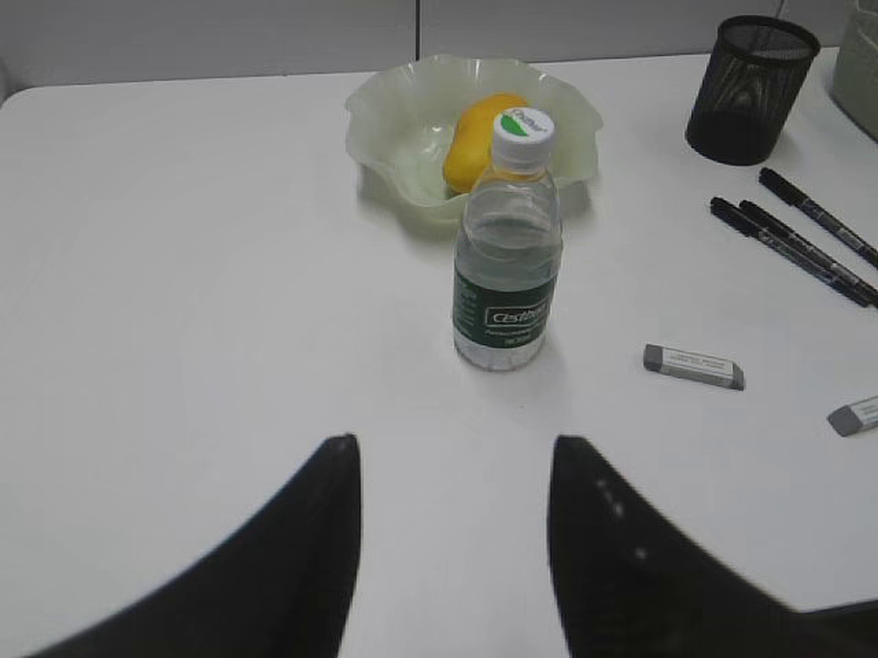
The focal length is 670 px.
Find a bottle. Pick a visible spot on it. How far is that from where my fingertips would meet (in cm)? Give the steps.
Where the fingertips would meet: at (454, 503), depth ≈ 12.0 cm
Bottle: at (508, 254), depth ≈ 36.8 cm
Ahead = object depth - fingertip depth = 36.8 - 12.0 = 24.8 cm
Right of the fingertips ≈ 3.5 cm
Down from the fingertips ≈ -6.3 cm
Straight-line distance = sqrt(ahead^2 + right^2 + down^2) = sqrt(24.8^2 + 3.5^2 + (-6.3)^2) = 25.8 cm
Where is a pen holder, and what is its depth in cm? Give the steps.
Pixel: (760, 61)
Edge pixels: (706, 70), (789, 109)
Apparent size = sqrt((789 - 706)^2 + (109 - 70)^2) = 92 px
True size ≈ 7.5 cm
Distance = focal length * true size / apparent size = 670 * 7.5 / 92 = 54.6 cm
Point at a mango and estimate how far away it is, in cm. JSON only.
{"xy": [468, 158], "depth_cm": 52.7}
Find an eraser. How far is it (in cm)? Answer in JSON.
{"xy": [705, 369], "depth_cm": 43.4}
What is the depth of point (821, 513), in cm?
37.9
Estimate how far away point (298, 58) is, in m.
0.675
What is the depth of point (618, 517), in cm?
8.8
